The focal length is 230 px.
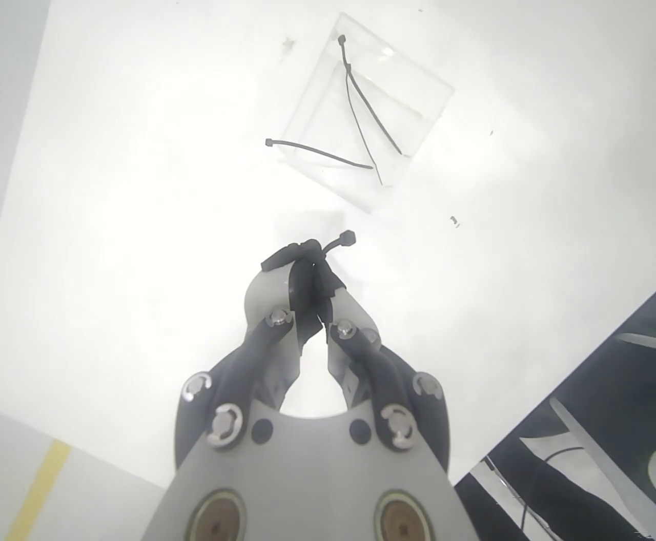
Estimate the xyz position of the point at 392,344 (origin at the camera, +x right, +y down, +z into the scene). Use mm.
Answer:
(85, 83, 252)

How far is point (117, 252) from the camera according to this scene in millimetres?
241

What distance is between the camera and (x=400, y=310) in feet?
0.793

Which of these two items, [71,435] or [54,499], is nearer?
[71,435]

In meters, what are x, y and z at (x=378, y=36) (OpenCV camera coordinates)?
(0.052, -0.189, 0.187)

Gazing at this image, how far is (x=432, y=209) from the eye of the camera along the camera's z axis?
8.52 inches

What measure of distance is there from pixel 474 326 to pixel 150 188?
1.174ft

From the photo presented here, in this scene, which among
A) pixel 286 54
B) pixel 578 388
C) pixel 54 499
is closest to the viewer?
pixel 286 54

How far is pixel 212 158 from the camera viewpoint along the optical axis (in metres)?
0.215

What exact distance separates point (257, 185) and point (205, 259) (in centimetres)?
9.5

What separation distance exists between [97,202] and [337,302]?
273mm

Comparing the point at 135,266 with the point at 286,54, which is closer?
the point at 286,54

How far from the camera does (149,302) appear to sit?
9.96 inches

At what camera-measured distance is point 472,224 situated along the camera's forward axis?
8.57 inches

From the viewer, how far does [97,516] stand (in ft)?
4.236

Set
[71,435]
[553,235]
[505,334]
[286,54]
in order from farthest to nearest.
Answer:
[71,435], [505,334], [553,235], [286,54]

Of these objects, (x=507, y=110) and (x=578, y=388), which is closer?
(x=507, y=110)

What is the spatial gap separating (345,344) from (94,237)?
292mm

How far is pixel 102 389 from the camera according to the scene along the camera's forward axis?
282 millimetres

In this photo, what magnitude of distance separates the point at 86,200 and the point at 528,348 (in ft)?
1.584

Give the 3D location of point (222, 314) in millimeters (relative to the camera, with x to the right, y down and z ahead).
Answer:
(-103, 51, 253)

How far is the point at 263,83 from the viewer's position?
198mm

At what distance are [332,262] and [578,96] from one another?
0.247m
